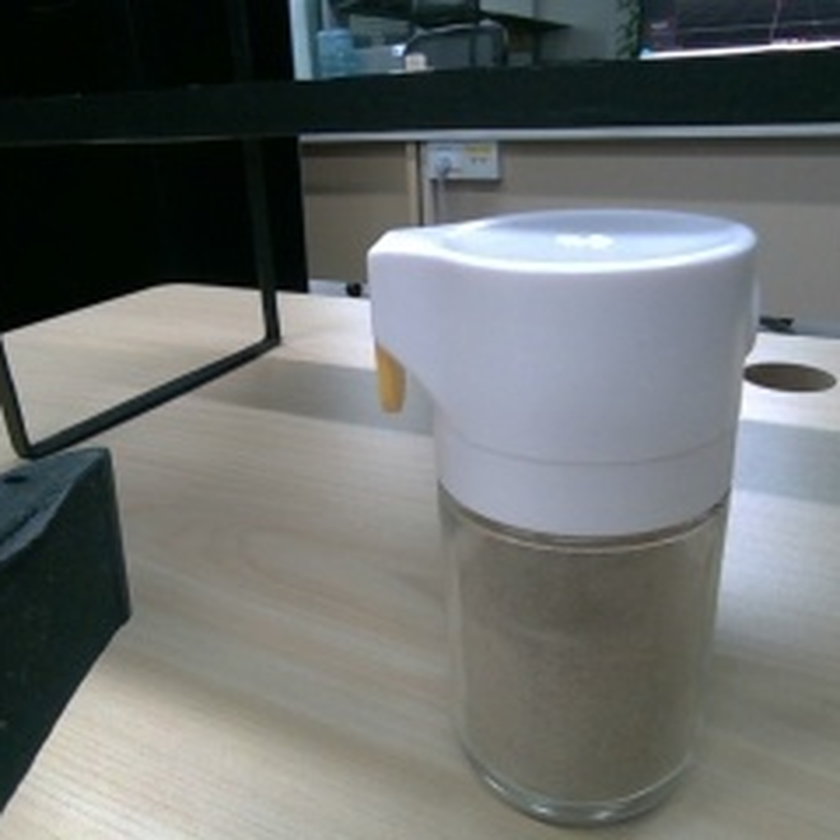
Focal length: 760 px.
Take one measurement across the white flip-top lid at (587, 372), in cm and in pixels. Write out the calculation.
Actual size ≈ 6.4 cm
Opposite edges: (383, 372), (740, 372)
Apparent size = 740 - 383 = 357 px
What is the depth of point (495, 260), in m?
0.12
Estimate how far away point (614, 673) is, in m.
0.15
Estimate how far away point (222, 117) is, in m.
0.24
